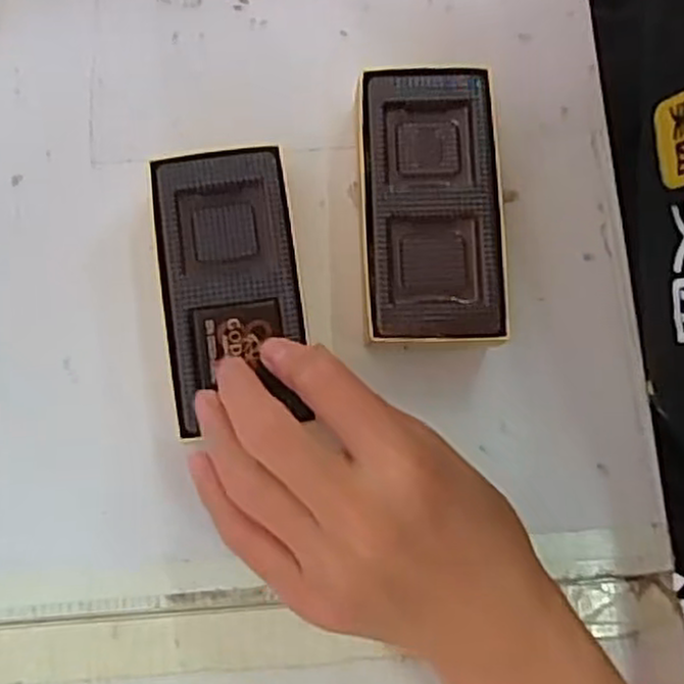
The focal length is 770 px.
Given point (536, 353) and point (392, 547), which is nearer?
point (392, 547)

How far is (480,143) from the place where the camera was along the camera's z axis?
31.7cm

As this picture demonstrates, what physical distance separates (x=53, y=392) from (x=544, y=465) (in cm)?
20.8

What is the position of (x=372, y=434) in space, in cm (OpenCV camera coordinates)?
(0.9, 2.9, 25.1)

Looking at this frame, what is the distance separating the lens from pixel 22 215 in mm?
326

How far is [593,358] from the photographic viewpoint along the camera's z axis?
0.338m

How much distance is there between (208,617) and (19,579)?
0.078 m

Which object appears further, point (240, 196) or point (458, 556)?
point (240, 196)

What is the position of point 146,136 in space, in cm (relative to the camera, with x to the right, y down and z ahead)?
(-8.8, -9.2, 33.2)

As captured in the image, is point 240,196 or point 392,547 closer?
point 392,547

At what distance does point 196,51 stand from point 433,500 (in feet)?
0.734

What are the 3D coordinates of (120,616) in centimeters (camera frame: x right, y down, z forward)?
(-8.9, 10.9, 30.9)

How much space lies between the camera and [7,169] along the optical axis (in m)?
0.327

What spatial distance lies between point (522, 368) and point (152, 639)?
0.189m

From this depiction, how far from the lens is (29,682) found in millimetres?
303

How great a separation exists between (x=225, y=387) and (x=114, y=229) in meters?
0.107

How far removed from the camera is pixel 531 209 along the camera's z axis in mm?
343

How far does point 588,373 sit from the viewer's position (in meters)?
0.338

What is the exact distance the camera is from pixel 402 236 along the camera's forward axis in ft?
1.015

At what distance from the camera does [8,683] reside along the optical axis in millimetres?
303

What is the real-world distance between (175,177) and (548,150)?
167 millimetres
